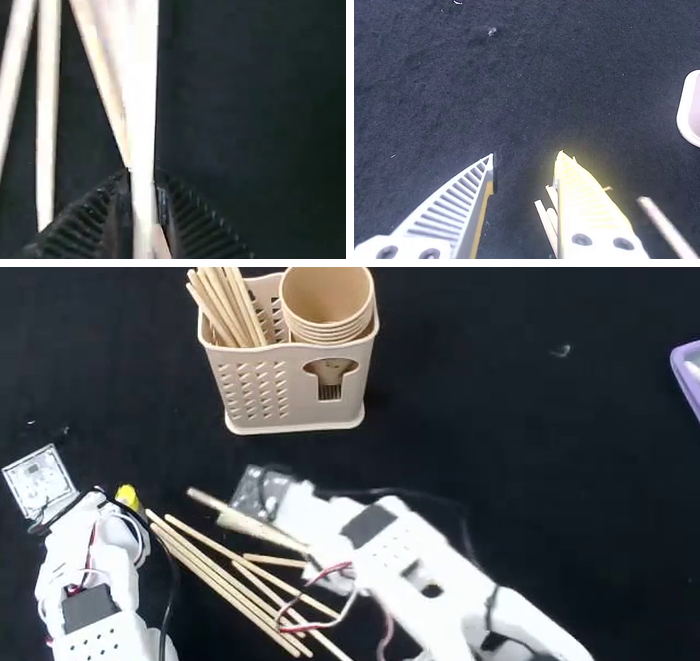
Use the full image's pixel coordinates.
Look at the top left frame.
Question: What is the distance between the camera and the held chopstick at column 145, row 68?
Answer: About 11.5 centimetres from the camera.

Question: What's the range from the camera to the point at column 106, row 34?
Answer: Approximately 12.3 centimetres.

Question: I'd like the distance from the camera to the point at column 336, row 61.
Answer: Close to 13.4 centimetres.

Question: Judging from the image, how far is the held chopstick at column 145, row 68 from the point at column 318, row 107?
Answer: Looks like 7.0 centimetres.

